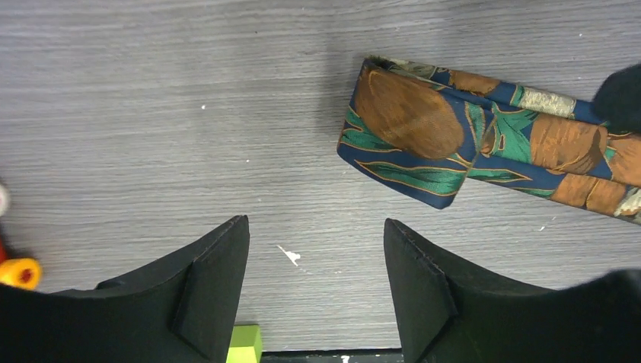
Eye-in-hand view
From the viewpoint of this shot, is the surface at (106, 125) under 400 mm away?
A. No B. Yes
B. Yes
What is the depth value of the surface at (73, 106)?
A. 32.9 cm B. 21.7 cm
B. 21.7 cm
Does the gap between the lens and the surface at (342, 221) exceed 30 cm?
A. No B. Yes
A. No
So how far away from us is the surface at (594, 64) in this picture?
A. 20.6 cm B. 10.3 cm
A. 20.6 cm
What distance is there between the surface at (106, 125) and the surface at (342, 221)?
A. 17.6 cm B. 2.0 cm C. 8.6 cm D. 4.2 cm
A. 17.6 cm
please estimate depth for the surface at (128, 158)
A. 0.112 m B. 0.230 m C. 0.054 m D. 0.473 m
B. 0.230 m
